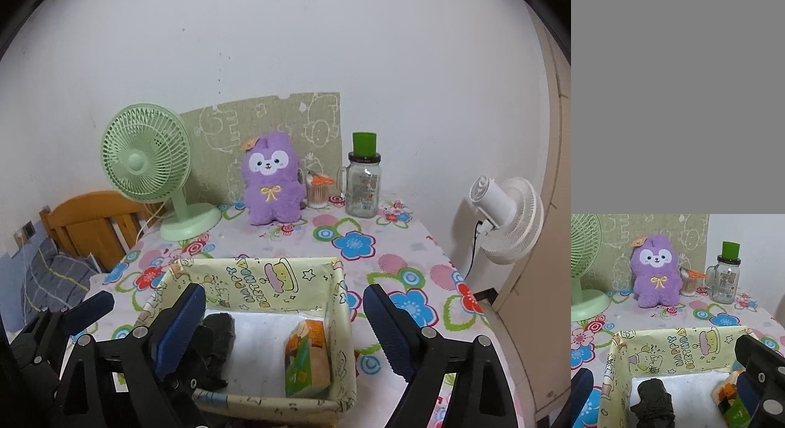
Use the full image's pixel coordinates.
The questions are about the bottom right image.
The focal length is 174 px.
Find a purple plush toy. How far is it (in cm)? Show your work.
Pixel: (656, 275)
Edge pixels: (635, 275), (678, 268)
Size in pixels = √((678 − 635)² + (275 − 268)²) = 44 px
True size ≈ 12.4 cm
Distance from the camera = focal length × true size / size in pixels = 174 × 12.4 / 44 = 49.0 cm
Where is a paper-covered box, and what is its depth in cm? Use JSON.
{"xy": [617, 394], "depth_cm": 16.6}
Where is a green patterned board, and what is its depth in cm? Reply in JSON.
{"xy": [663, 221], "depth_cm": 48.5}
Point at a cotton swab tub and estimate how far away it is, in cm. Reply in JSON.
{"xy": [688, 284], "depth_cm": 52.4}
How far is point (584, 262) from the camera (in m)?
0.338
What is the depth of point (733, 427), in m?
0.177
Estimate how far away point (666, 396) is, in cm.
21.7
